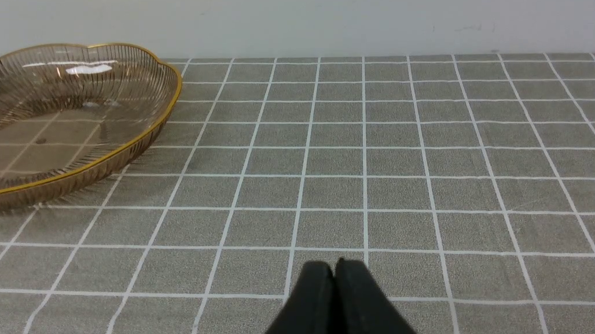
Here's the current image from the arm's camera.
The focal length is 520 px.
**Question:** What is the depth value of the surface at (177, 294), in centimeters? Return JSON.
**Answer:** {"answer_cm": 33.6}

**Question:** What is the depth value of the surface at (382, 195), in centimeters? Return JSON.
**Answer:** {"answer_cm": 39.8}

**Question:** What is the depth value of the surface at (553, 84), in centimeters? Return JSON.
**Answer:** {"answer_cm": 52.4}

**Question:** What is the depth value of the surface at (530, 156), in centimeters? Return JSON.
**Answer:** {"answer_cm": 42.9}

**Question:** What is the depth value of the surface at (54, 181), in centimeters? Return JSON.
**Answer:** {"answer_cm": 38.6}

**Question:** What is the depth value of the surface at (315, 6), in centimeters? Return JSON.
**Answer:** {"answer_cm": 57.1}

